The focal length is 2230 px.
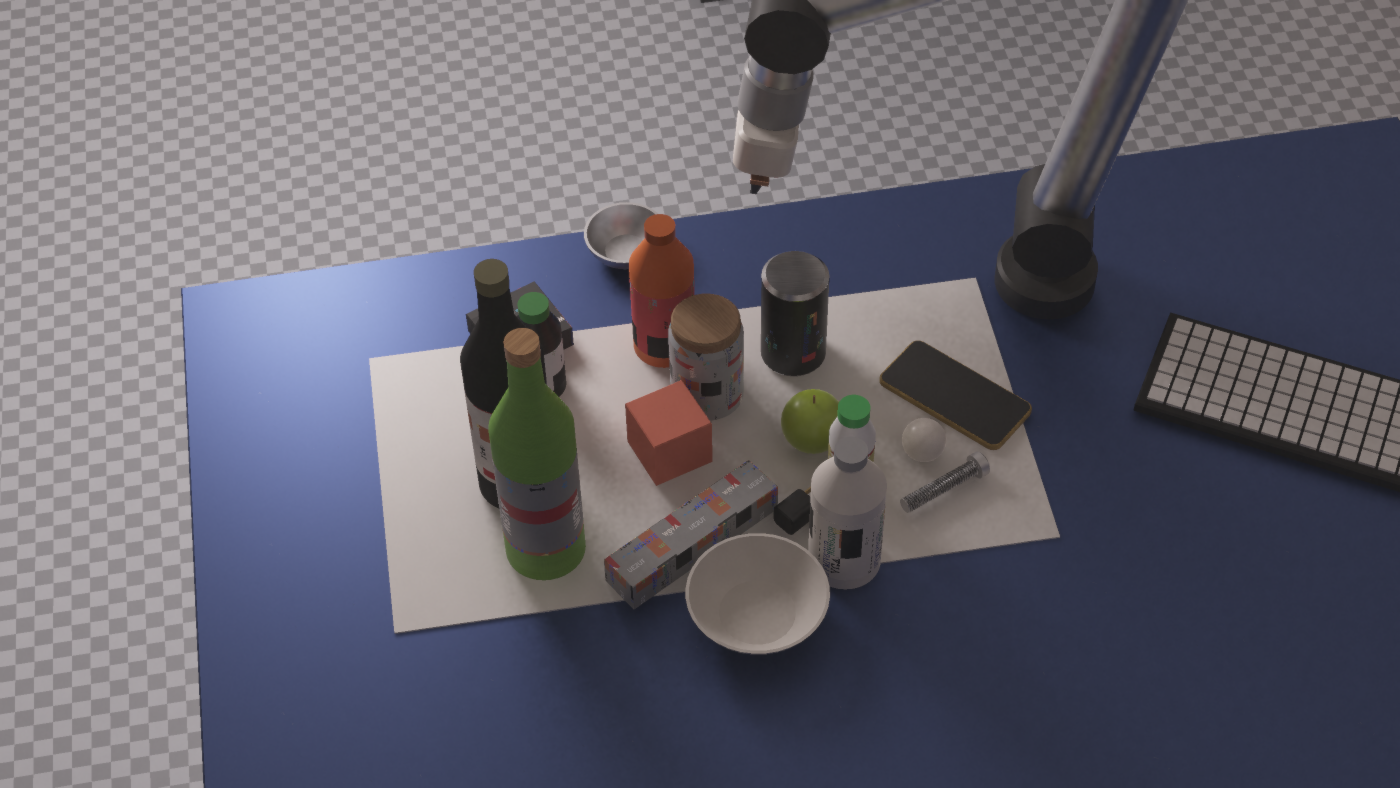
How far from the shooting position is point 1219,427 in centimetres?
217.7

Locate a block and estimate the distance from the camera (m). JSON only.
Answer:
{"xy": [669, 432], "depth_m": 2.119}

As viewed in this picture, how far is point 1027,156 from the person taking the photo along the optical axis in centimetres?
340.5

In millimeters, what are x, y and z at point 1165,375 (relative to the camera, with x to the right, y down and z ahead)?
(462, -18, 2215)

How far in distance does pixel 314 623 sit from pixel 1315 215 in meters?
1.131

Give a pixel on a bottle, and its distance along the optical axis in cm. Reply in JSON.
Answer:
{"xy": [848, 515], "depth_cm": 198.7}

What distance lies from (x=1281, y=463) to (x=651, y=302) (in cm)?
63.2

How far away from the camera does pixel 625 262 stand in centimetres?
230.1

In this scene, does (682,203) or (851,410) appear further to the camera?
(682,203)

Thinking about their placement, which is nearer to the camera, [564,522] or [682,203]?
[564,522]

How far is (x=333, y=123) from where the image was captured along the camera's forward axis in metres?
3.472

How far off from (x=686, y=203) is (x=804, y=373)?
115.7cm

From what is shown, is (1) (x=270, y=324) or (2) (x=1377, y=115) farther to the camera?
(2) (x=1377, y=115)

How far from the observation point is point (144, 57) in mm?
3574

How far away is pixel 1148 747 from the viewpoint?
1.970m

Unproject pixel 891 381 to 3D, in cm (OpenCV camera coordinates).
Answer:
(19.1, -1.2, 222.4)

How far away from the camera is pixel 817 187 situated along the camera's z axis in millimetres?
3370

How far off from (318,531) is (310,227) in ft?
4.199

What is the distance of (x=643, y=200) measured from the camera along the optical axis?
3358 millimetres
